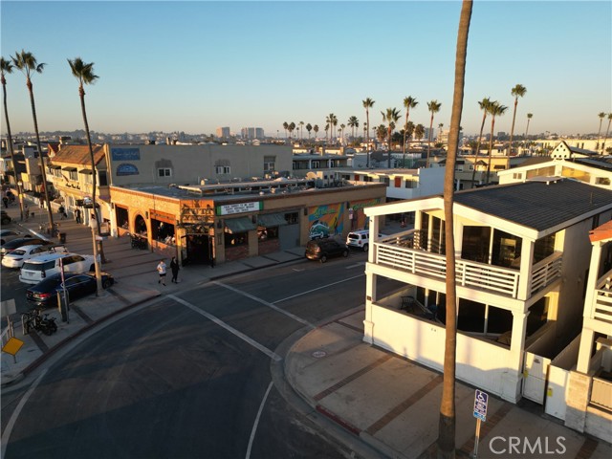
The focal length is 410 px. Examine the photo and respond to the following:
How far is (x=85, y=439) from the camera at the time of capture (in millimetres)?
10977

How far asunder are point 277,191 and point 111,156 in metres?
15.6

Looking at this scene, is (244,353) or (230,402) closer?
(230,402)

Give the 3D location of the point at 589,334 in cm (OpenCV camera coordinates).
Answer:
(780, 288, 1129)

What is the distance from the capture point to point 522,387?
41.2 ft

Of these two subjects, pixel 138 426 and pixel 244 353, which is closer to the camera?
pixel 138 426

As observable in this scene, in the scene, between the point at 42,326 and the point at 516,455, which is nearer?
the point at 516,455

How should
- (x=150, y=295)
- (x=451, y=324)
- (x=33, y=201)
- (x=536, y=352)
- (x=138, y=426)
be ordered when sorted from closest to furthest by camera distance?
(x=451, y=324) → (x=138, y=426) → (x=536, y=352) → (x=150, y=295) → (x=33, y=201)

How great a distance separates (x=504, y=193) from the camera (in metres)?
16.6

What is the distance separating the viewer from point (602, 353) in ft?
42.9

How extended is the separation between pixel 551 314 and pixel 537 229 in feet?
16.1

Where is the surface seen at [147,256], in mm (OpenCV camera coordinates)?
(-11972, 2062, 31031)

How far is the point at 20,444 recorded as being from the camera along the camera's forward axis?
425 inches

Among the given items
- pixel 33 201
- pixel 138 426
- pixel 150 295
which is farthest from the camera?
pixel 33 201

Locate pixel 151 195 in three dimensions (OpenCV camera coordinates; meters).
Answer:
(-11.63, -2.56, 30.89)

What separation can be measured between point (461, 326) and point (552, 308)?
324 cm

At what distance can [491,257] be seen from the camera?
49.6 ft

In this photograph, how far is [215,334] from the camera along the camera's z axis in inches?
691

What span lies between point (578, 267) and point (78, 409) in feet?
59.7

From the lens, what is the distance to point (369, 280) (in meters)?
16.4

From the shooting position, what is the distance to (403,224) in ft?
148

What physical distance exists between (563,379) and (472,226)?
577 centimetres

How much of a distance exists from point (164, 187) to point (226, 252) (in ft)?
38.9
